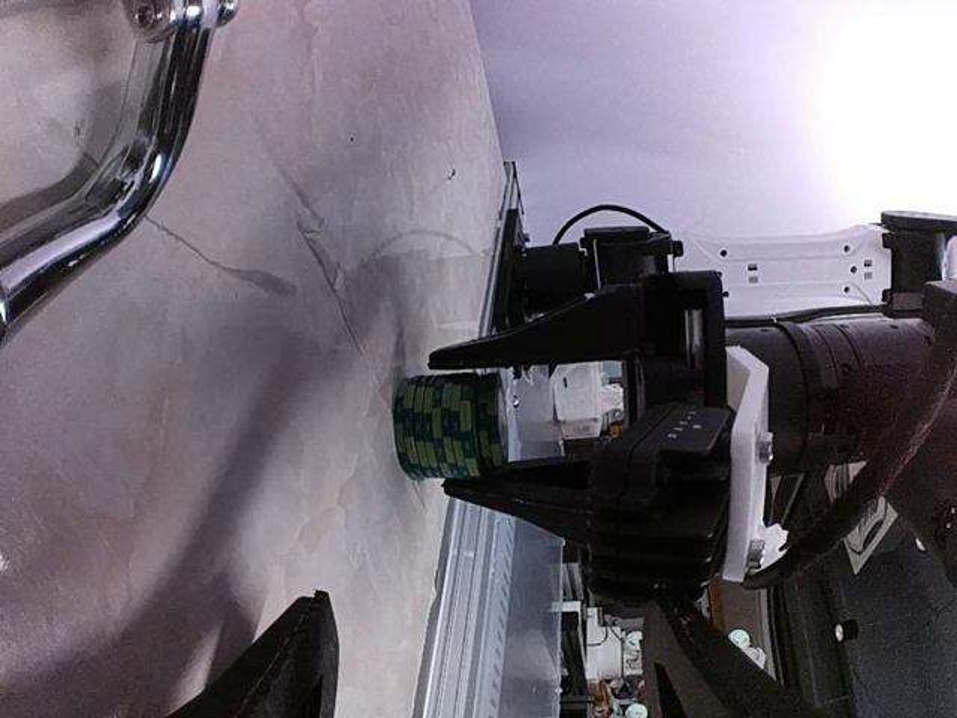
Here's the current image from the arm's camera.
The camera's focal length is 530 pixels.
the chrome handle offset from fingertips ... Left 6 cm, up 8 cm, back 1 cm
